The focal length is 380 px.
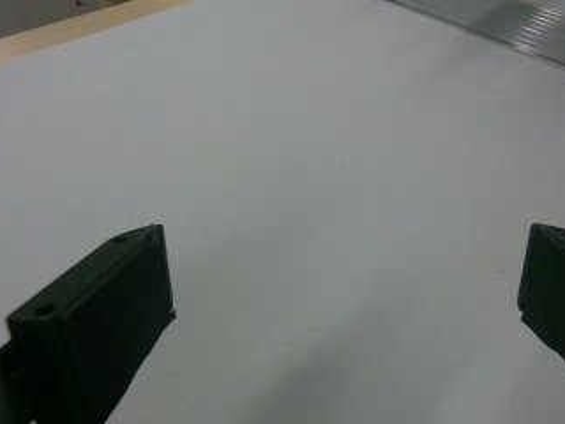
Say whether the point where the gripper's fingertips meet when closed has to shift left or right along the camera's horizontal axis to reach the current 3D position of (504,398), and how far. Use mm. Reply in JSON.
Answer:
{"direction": "right", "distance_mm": 66}

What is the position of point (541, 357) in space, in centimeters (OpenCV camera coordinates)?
(10.6, 6.0, 14.8)

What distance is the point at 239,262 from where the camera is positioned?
182 millimetres

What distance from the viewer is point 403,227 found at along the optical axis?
19.3 cm

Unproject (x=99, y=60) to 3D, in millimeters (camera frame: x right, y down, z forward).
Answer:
(-138, -115, 302)

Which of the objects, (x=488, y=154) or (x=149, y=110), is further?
(x=149, y=110)

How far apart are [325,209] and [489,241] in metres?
0.085

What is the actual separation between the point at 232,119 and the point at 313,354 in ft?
0.528

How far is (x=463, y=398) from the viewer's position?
14.0cm

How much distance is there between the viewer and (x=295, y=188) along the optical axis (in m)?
0.213

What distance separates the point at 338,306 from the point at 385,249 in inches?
1.55

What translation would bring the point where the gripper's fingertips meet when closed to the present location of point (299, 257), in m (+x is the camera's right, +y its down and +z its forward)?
(-0.011, 0.014, 0.071)

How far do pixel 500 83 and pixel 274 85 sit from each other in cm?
17.1

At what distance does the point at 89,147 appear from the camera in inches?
9.34

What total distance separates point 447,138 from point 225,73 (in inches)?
6.56

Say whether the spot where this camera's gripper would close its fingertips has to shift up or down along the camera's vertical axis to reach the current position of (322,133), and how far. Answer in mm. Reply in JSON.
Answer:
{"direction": "up", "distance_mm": 57}

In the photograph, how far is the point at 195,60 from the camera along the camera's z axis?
30.2 cm

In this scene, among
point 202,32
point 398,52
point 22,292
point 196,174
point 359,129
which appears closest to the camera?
point 22,292

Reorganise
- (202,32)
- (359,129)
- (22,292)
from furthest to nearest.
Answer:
(202,32) → (359,129) → (22,292)

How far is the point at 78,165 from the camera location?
0.227 metres

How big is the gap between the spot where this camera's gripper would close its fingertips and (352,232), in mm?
82

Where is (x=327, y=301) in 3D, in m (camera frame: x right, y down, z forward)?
(0.020, 0.039, 0.168)

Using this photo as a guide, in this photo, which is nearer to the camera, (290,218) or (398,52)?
(290,218)

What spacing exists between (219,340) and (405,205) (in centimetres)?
11.6

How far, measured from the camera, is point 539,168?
218 millimetres

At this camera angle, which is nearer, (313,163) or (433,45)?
(313,163)

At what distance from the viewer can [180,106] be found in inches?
10.35
